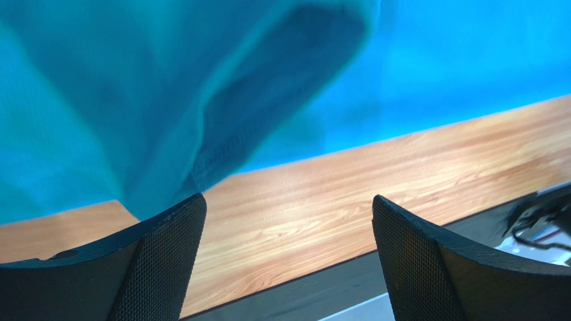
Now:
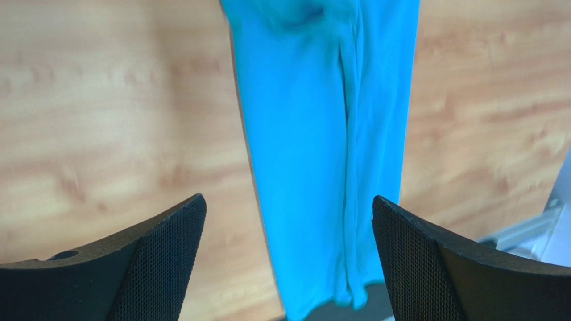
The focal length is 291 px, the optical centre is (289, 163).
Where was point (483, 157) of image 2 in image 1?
out of view
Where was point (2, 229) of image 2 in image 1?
out of view
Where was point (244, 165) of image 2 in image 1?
out of view
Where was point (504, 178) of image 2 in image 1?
out of view
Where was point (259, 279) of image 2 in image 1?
[325, 212]
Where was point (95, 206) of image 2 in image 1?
out of view
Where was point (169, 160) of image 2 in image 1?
out of view
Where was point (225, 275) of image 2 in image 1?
[273, 203]
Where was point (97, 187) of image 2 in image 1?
out of view
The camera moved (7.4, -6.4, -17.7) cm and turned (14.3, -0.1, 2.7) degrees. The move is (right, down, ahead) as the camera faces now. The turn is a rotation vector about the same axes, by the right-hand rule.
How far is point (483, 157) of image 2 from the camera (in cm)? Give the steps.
In image 1: out of view, so can't triangulate
Estimated depth ≈ 46.2 cm
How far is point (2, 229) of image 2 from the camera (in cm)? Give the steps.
In image 1: out of view, so can't triangulate
Estimated depth ≈ 25.2 cm
